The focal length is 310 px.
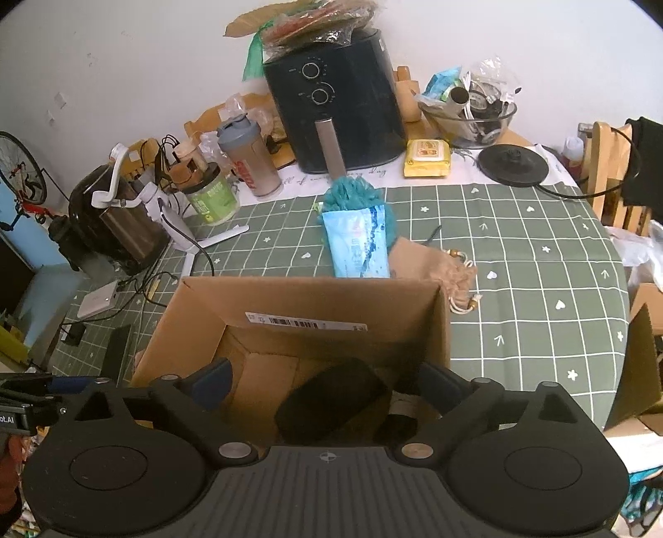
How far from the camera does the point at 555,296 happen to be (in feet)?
1.090

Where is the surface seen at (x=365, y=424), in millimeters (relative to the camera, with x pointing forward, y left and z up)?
(311, -42, -147)

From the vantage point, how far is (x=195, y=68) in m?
0.802

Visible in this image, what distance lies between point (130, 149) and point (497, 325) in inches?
60.32

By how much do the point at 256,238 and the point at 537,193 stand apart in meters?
0.536

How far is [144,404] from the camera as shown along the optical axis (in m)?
0.074

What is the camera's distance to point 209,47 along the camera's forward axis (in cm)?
73.6

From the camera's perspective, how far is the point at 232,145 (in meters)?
0.540

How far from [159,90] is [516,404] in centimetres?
132.7

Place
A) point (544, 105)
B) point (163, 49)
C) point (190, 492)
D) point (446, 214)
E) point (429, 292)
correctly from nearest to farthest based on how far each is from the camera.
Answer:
point (190, 492)
point (429, 292)
point (446, 214)
point (544, 105)
point (163, 49)

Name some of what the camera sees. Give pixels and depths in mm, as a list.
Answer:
- desk [518,265]: 378 mm
- cardboard box [315,315]: 285 mm
- black roll [404,417]: 272 mm

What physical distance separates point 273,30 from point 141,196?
36.2 centimetres

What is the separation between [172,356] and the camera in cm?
28.1

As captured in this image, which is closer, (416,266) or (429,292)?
(429,292)

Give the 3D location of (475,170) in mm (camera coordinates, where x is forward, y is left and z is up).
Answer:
(527, -290, 230)

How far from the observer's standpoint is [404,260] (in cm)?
42.5

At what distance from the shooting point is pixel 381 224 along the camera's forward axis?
0.376 meters

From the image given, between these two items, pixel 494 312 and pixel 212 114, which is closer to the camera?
pixel 494 312
